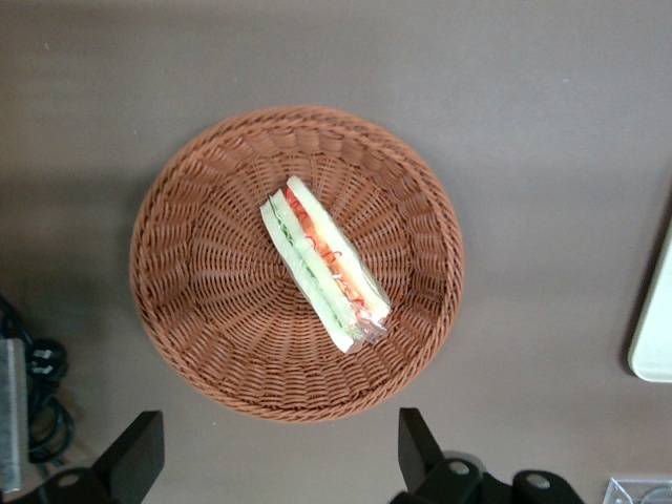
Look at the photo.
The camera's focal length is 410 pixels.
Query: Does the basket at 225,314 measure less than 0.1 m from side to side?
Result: No.
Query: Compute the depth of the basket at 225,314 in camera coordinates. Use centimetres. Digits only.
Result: 41.0
